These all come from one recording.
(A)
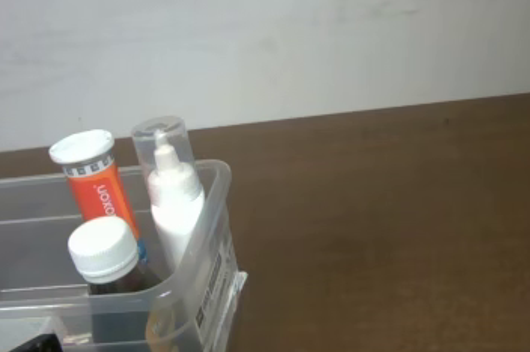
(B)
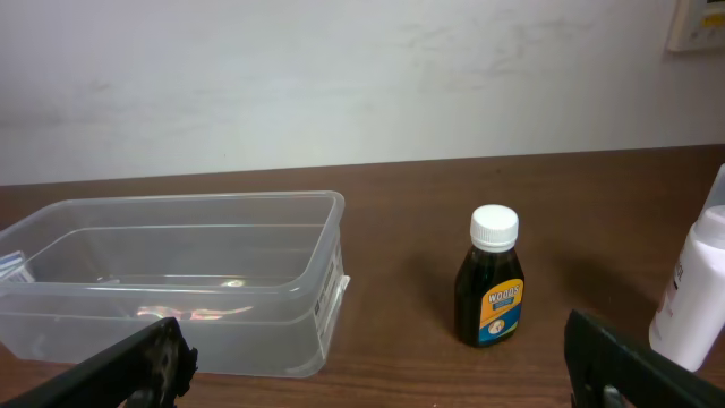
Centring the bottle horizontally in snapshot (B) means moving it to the left.
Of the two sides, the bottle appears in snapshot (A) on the left.
